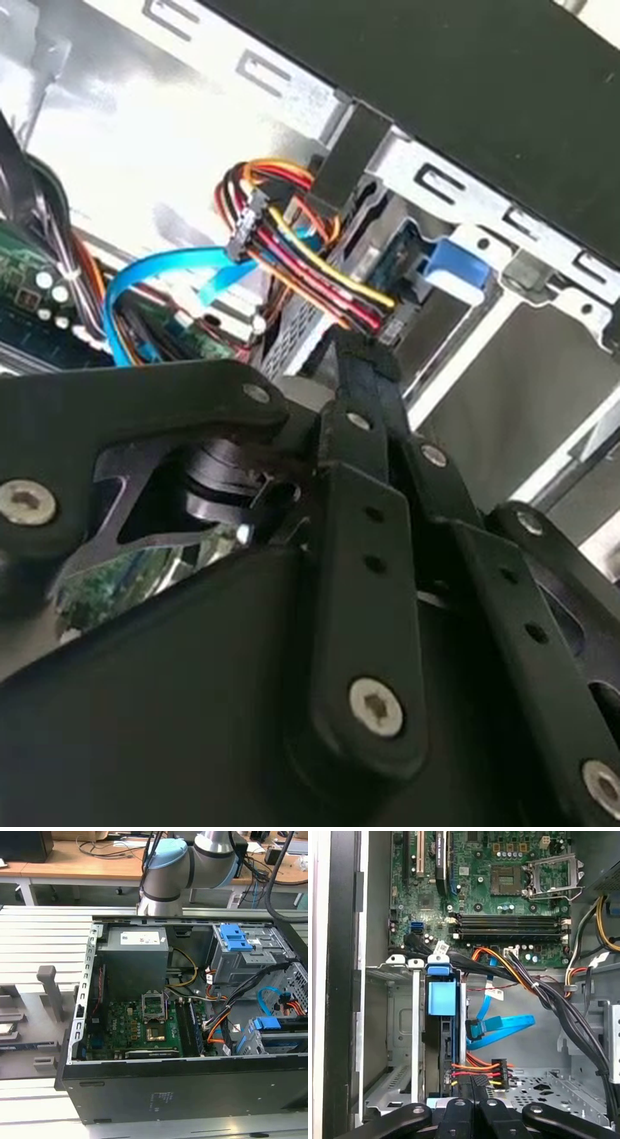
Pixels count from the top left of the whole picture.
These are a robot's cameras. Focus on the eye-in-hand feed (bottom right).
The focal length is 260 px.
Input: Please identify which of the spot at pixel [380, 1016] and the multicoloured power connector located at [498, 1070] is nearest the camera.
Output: multicoloured power connector located at [498, 1070]
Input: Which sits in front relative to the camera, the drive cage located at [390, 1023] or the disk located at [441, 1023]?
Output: disk
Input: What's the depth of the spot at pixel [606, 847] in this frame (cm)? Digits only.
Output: 28.1
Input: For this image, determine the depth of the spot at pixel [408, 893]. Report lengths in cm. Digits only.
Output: 34.6
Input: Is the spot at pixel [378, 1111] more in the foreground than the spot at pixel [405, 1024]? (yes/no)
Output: Yes.
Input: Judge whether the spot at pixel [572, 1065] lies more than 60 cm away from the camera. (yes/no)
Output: No.
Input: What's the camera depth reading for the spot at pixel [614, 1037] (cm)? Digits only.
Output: 20.0
